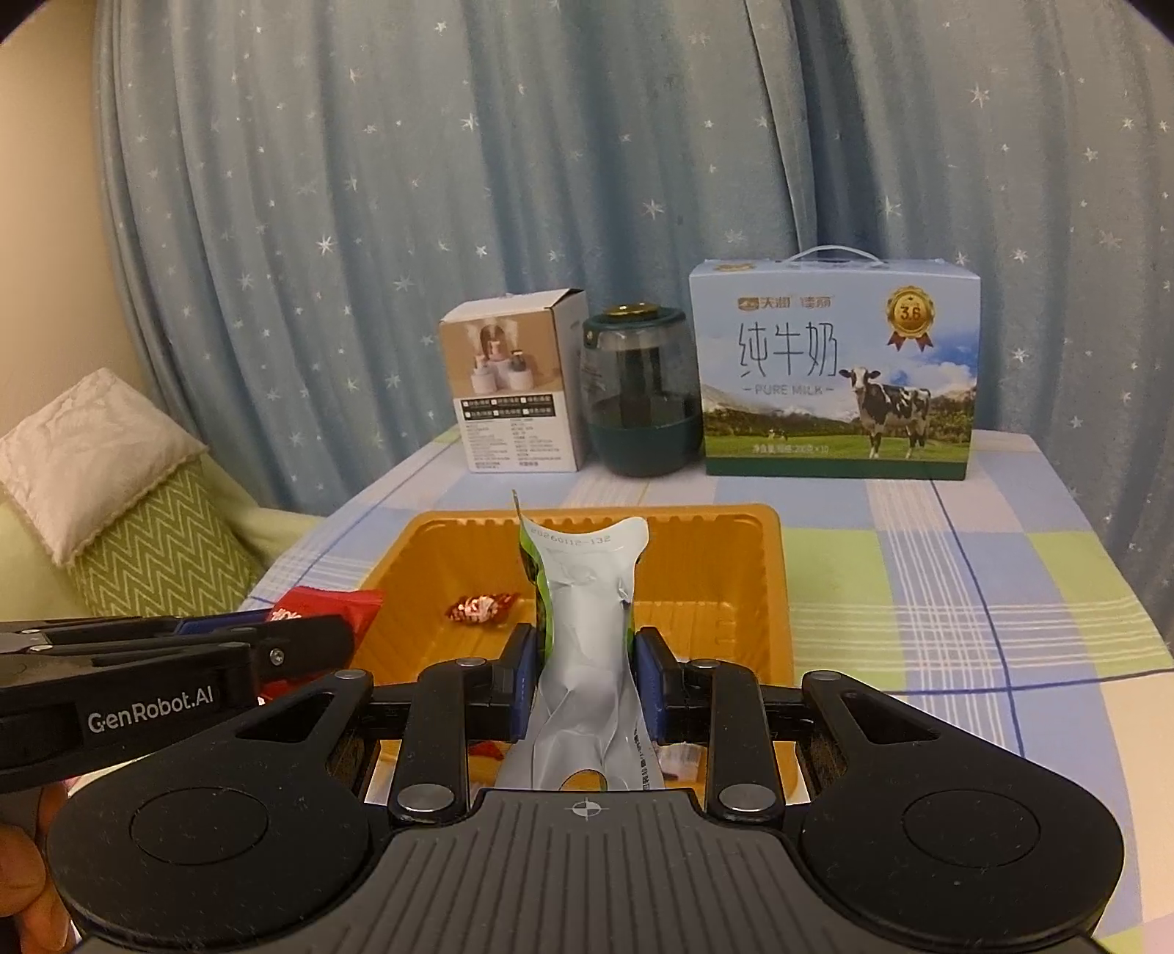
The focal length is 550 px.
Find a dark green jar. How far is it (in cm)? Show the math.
Pixel: (637, 365)
Edges: (631, 305), (650, 476)
Apparent span = sqrt((650 - 631)^2 + (476 - 305)^2) = 172 px
Actual span ≈ 17.5 cm
Distance = focal length * actual span / apparent span = 550 * 17.5 / 172 = 56.0 cm
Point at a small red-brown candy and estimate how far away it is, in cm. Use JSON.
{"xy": [486, 607], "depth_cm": 39.0}
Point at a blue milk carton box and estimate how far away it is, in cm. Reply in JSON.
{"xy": [833, 369], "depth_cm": 45.9}
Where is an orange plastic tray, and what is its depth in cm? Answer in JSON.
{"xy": [711, 581], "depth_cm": 37.6}
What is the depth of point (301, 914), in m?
0.035
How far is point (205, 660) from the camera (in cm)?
9.5
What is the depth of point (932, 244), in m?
0.510
